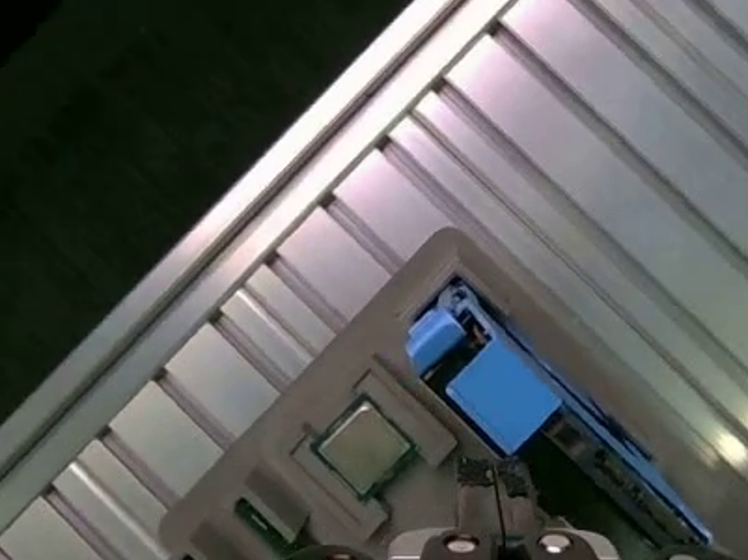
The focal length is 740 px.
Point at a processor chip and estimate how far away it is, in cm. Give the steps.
Pixel: (364, 447)
Endpoints: (337, 421), (391, 475)
Apparent size = √((391 − 337)² + (475 − 421)²) = 76 px
True size ≈ 3.5 cm
Depth = focal length × true size / apparent size = 740 × 3.5 / 76 = 34.1 cm
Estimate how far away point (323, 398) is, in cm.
35.0
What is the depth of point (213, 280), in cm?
36.4
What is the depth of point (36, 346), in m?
1.17
